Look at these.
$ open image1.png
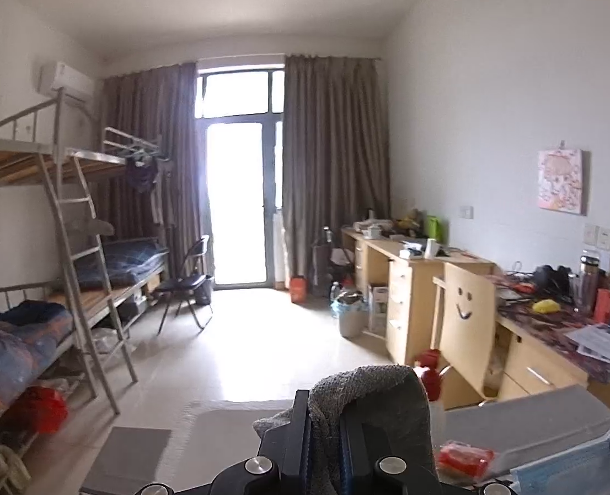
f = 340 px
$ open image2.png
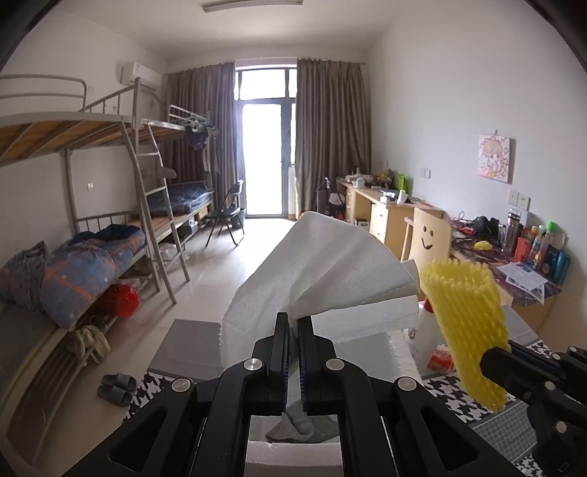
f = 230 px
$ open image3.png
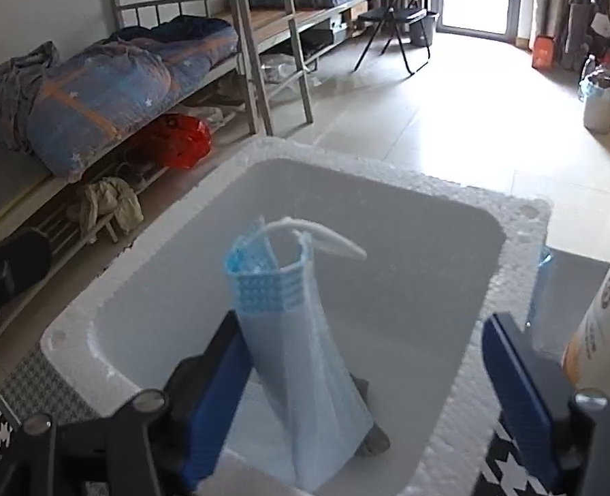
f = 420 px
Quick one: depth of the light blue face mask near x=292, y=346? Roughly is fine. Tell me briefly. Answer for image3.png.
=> 11 cm, roughly.
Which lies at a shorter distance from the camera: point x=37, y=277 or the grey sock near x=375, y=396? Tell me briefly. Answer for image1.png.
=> I'd say the grey sock near x=375, y=396.
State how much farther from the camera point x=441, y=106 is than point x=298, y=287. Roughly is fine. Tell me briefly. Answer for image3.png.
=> I'd say 210 cm.
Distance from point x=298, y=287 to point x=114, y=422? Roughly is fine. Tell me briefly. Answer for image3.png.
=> Close to 6 cm.
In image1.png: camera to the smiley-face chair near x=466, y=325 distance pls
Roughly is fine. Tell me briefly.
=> Approximately 114 cm.
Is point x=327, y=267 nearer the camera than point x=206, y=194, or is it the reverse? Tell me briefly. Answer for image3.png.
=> It's point x=206, y=194.
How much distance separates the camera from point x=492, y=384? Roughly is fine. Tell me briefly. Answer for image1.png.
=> It's 99 cm away.
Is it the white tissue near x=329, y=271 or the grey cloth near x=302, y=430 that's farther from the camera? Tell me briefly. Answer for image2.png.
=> The grey cloth is deeper.
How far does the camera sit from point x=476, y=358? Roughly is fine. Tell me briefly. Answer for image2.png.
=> Depth: 9 cm.
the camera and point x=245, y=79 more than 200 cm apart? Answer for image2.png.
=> yes
